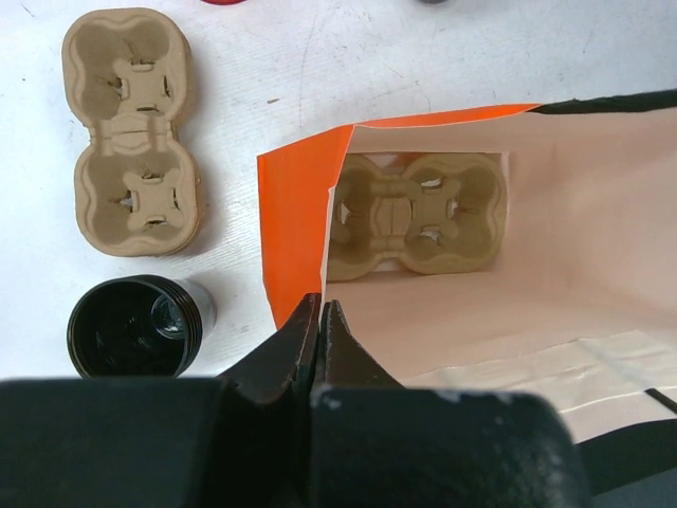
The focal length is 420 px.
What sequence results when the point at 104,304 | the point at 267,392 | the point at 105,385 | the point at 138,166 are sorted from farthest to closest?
1. the point at 138,166
2. the point at 104,304
3. the point at 267,392
4. the point at 105,385

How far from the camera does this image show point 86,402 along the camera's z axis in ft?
0.11

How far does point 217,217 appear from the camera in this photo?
1.381 feet

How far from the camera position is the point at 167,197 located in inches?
15.72

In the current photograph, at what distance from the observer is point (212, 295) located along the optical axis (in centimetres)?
42.3

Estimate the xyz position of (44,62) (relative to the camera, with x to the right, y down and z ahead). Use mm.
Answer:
(-292, -196, 412)

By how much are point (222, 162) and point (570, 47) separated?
375 millimetres

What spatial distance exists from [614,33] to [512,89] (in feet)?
0.39

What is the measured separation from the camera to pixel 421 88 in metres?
0.42

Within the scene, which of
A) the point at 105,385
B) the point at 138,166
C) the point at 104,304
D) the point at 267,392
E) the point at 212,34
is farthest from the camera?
the point at 212,34

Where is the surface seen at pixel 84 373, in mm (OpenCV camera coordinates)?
(-189, 85, 308)

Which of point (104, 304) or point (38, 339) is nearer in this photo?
point (104, 304)

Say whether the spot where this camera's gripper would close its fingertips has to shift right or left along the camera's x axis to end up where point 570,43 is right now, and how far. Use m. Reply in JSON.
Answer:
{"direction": "right", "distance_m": 0.246}

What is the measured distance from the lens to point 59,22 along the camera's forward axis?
411mm

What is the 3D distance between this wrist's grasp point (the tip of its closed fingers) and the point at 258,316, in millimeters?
288

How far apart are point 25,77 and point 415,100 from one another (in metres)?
0.39

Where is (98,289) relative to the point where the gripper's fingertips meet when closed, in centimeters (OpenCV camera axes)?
(-16.7, 0.5, 14.9)

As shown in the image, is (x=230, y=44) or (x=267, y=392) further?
(x=230, y=44)

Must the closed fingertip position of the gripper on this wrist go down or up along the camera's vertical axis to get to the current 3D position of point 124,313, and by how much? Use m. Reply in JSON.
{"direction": "down", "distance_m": 0.030}

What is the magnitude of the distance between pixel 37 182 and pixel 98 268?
4.18 inches

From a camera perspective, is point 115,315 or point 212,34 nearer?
point 115,315

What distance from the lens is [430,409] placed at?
32mm

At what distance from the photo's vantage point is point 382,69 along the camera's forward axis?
419 mm

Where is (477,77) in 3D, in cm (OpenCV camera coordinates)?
(14.4, -18.4, 42.1)

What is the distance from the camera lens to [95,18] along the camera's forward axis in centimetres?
35.2

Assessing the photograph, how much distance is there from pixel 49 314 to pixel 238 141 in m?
0.26
